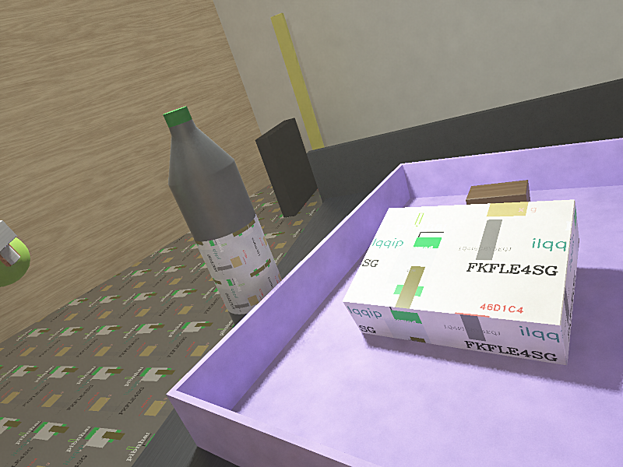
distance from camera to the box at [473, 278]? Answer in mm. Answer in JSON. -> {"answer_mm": 425}
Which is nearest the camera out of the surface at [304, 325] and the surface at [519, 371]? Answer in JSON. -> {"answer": "surface at [519, 371]"}
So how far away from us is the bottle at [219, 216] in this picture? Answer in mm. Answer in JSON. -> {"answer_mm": 512}
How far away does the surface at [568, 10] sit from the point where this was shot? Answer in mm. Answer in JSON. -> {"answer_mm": 2279}
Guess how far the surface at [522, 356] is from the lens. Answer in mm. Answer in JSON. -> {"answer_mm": 405}
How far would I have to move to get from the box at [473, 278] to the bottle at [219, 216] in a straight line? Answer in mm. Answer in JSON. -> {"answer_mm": 296}
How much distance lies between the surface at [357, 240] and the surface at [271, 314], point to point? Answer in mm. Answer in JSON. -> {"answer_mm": 222}
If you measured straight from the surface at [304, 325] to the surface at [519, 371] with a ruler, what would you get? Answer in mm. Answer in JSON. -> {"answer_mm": 267}
